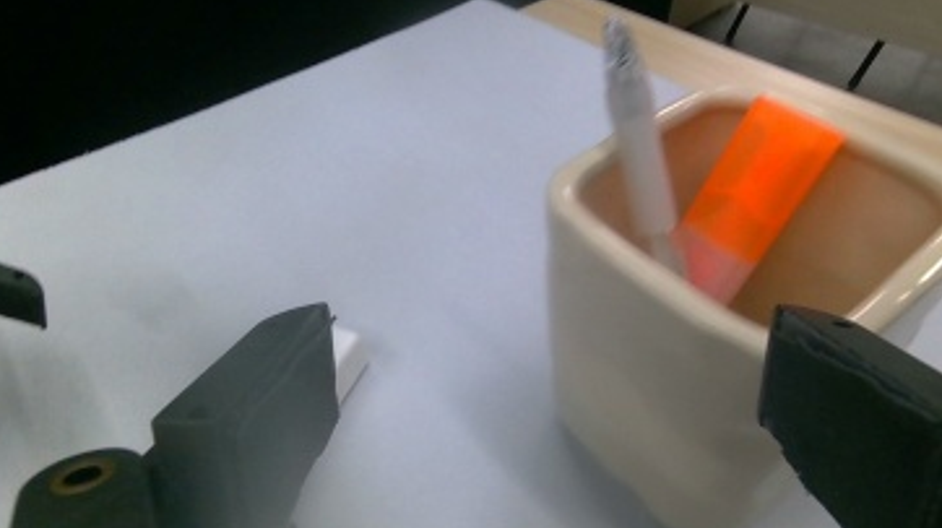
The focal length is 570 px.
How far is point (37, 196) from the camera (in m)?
0.35
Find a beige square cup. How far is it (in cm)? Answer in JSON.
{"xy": [659, 352], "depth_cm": 12.5}
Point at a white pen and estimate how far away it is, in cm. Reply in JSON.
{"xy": [651, 204], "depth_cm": 14.5}
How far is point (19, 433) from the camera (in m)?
0.24
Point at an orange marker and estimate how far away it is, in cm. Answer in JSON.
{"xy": [781, 146], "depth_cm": 14.6}
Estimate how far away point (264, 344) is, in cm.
8.1
